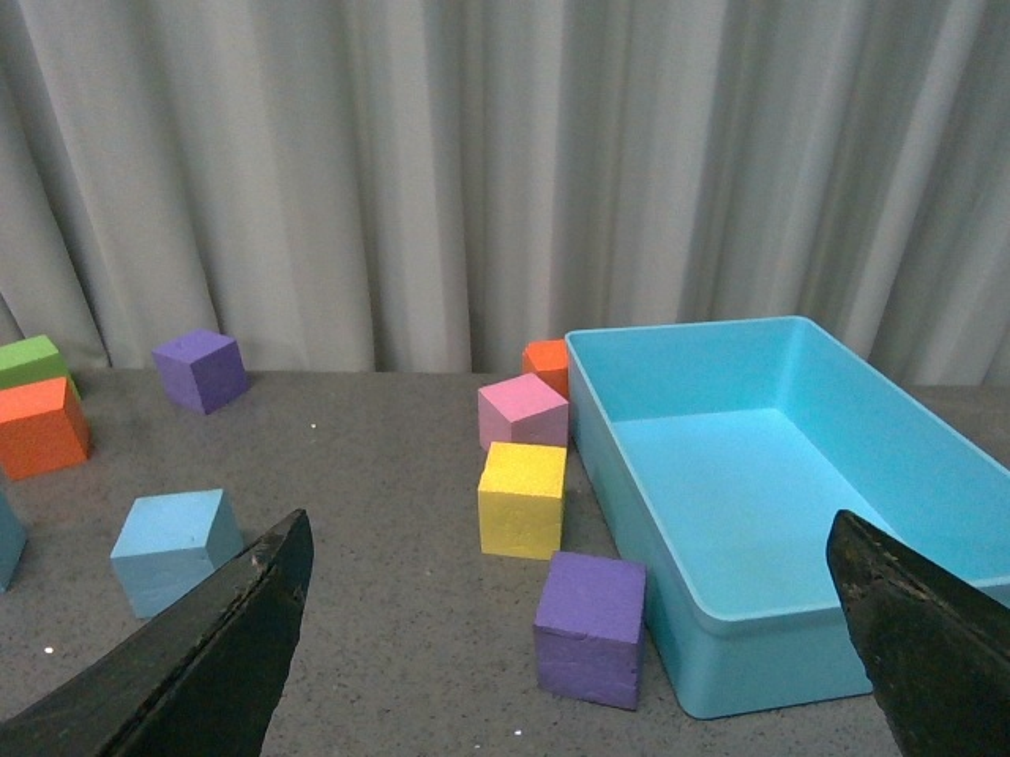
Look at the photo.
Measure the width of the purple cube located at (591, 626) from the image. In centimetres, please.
About 5.9 centimetres.

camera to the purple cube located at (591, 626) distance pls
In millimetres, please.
About 344 millimetres.

